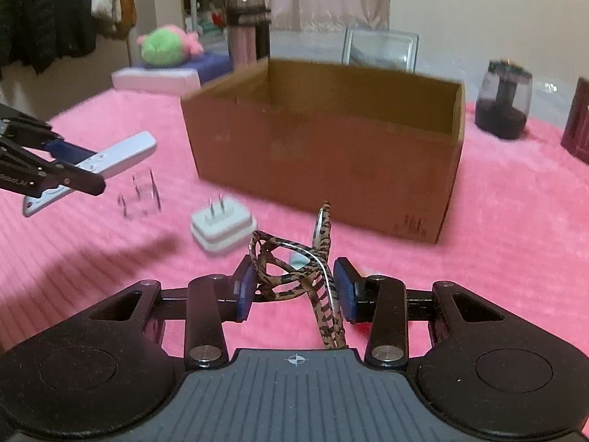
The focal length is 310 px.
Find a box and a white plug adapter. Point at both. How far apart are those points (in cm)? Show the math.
Box: pixel (330, 160), depth: about 30.7 cm
White plug adapter: pixel (222, 226), depth: about 30.8 cm
Gap across the image: about 12.7 cm
Depth gap = 30.8 - 30.7 = 0.1 cm
Straight-line distance = sqrt(gap across the image^2 + depth gap^2) = sqrt(12.7^2 + 0.1^2) = 12.7 cm
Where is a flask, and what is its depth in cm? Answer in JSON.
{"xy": [247, 31], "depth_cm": 73.1}
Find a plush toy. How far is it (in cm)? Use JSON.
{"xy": [164, 46], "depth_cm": 79.4}
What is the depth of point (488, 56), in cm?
106.6
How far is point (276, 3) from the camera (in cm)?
203.6
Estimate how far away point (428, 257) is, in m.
0.29
